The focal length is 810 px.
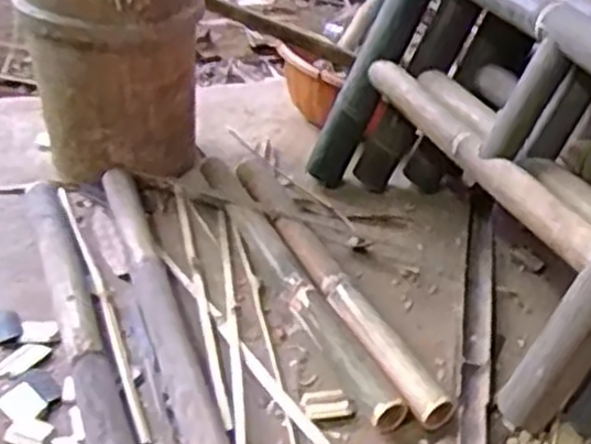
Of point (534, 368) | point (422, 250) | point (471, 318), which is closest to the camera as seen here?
point (534, 368)

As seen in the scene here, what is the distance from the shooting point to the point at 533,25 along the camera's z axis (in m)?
1.093

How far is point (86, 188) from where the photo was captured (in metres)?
1.416

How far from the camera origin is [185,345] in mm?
1122

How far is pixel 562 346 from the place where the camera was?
963 millimetres

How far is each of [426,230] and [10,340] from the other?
2.148 feet

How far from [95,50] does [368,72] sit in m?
0.427

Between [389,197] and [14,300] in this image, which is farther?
[389,197]

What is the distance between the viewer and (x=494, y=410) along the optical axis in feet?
3.384

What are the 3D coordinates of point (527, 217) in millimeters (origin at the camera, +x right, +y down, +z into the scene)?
(307, -6, 1048)

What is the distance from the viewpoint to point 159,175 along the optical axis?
1444 millimetres

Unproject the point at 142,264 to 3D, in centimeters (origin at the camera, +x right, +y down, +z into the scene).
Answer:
(-22.2, 6.3, 121.9)

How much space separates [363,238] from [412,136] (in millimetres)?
219

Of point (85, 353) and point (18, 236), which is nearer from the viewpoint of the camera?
point (85, 353)

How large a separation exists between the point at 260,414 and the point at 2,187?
64.9cm

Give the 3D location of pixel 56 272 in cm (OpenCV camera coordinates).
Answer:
(-34.3, 7.3, 122.1)

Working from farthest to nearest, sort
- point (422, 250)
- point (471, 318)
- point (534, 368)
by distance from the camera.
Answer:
point (422, 250) → point (471, 318) → point (534, 368)

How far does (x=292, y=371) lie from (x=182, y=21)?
1.935 feet

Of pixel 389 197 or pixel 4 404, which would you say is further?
pixel 389 197

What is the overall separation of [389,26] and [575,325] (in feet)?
2.005

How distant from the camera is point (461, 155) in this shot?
116.9 centimetres

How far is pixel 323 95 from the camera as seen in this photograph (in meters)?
1.579

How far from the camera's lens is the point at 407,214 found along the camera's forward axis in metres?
1.399
